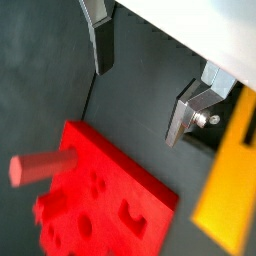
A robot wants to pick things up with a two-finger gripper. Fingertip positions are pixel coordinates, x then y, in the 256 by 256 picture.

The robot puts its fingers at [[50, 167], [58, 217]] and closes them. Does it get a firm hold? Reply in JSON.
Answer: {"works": false, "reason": "blocked"}

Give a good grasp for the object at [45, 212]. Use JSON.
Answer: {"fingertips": [[49, 179], [58, 229]]}

